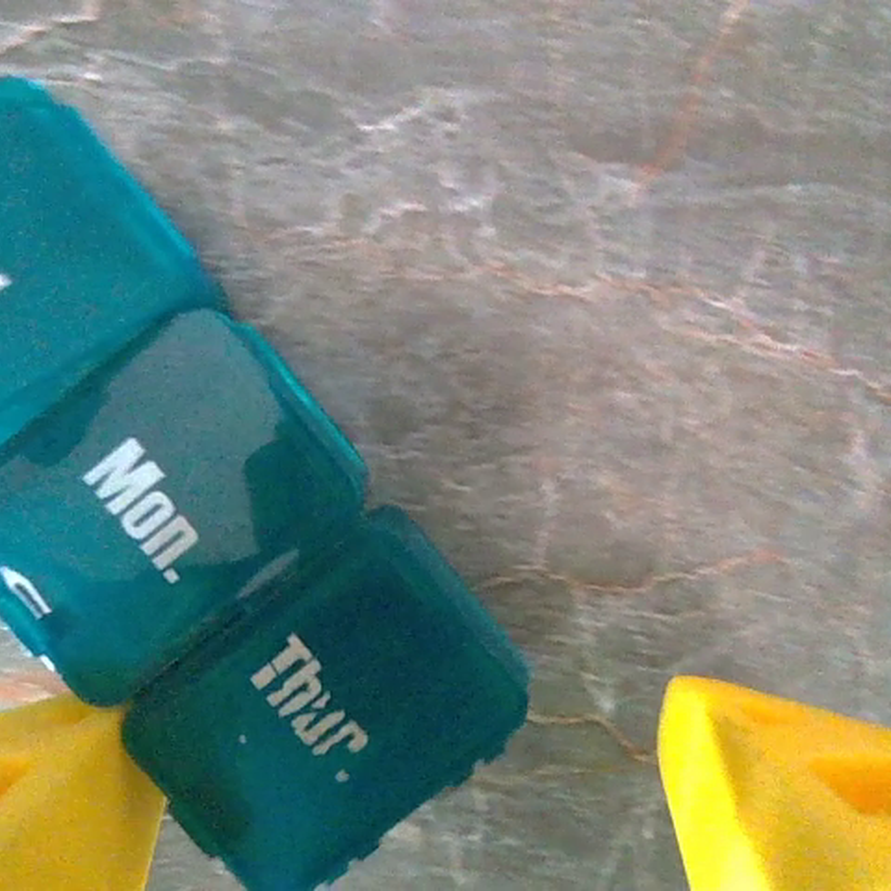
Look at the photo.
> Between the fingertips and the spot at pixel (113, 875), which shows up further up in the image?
the fingertips
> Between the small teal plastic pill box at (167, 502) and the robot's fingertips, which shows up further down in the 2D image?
the robot's fingertips
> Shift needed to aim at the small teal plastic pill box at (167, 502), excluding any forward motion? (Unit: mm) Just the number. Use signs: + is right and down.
(-26, -34)
